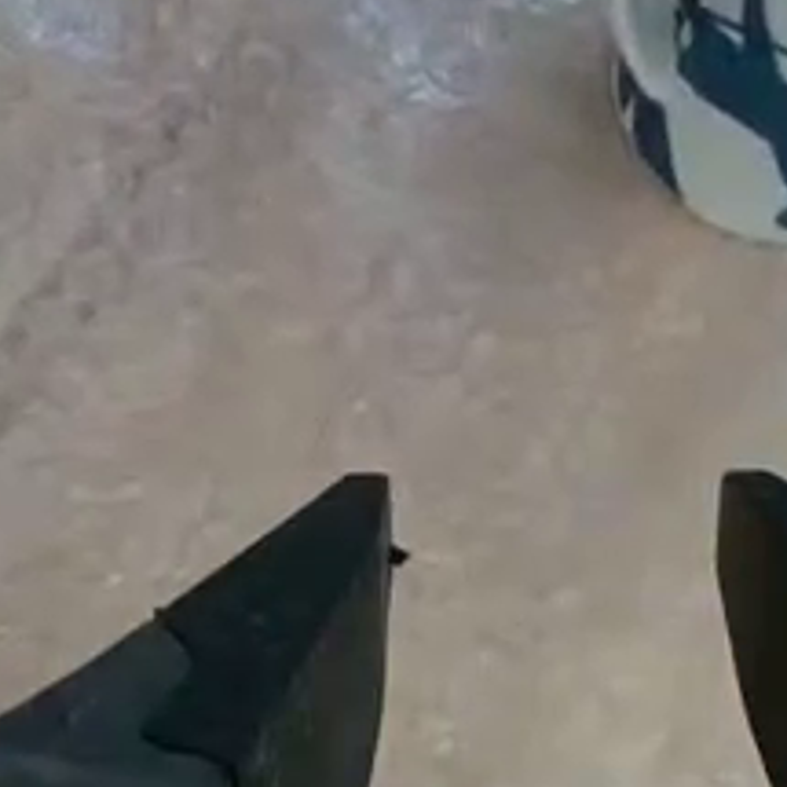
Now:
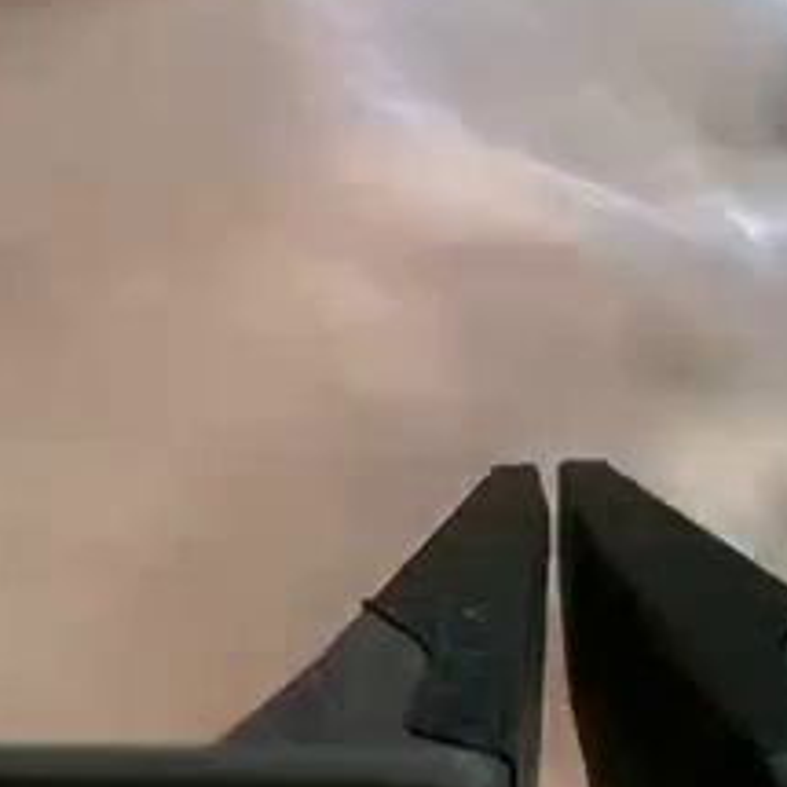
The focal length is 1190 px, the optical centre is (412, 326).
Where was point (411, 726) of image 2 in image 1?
on the gripper
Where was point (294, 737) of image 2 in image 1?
on the gripper
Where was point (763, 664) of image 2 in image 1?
on the gripper
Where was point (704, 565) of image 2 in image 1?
on the gripper
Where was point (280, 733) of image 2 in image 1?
on the gripper
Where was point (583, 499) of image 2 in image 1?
on the gripper
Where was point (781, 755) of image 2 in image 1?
on the gripper
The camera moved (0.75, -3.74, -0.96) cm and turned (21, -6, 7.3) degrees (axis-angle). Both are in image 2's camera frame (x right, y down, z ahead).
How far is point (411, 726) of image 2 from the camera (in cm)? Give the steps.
Same point in image 1: it moves with the camera, so can't triangulate
Depth by eye ~ 6.1 cm
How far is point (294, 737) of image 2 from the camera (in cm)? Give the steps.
Same point in image 1: it moves with the camera, so can't triangulate
Depth by eye ~ 6.0 cm
